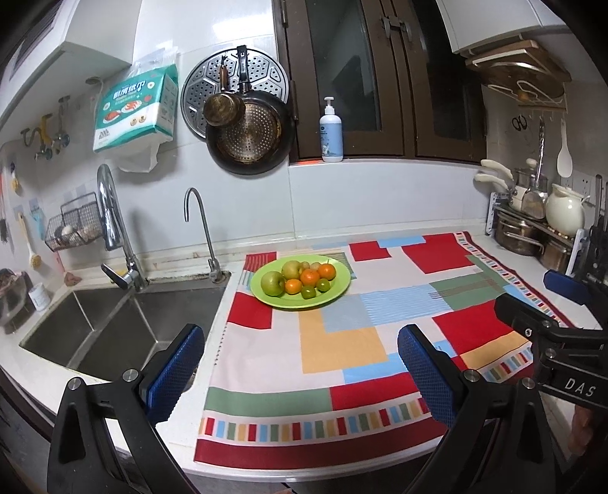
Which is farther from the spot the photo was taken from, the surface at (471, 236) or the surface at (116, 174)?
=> surface at (471, 236)
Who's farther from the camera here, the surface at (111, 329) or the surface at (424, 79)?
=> surface at (424, 79)
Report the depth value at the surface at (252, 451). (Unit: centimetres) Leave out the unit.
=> 18.7
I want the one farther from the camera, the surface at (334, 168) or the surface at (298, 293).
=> surface at (334, 168)
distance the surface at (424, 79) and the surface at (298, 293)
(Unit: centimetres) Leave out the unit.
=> 78.7
